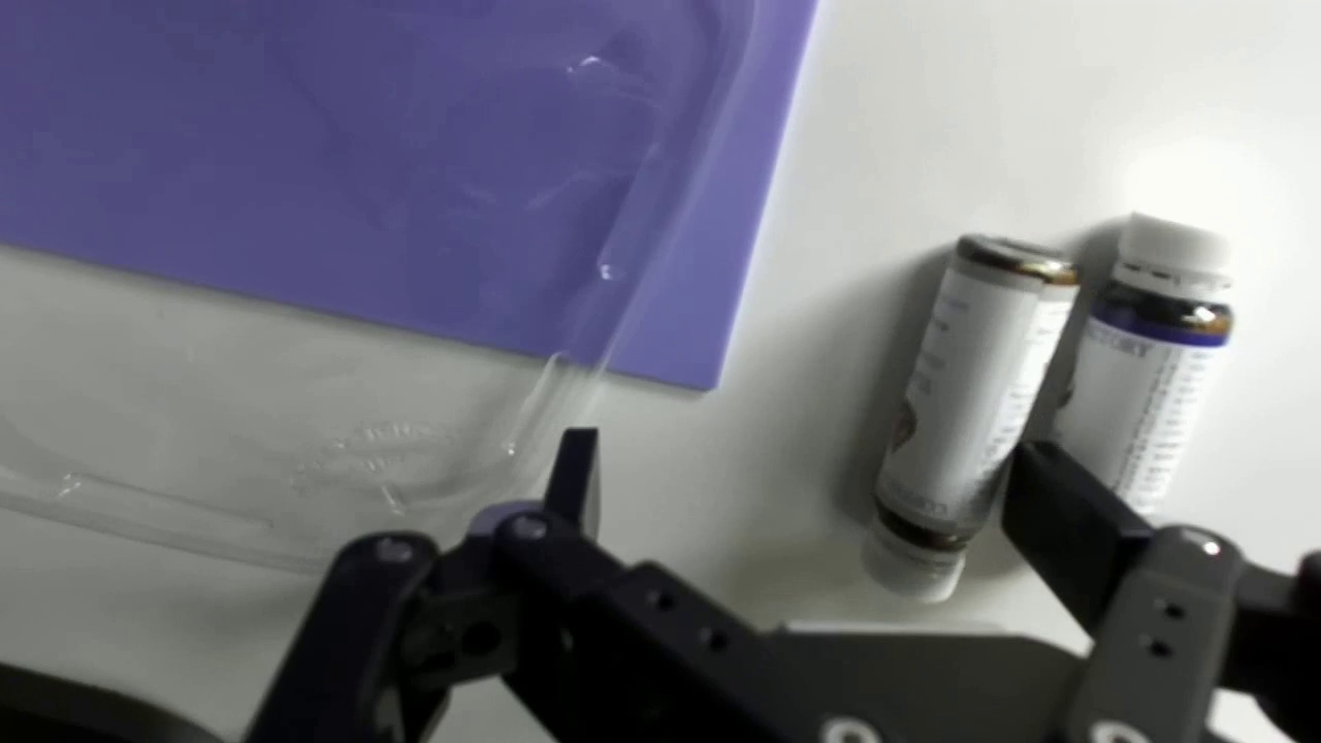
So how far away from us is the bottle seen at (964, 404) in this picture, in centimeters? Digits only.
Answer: 14.8
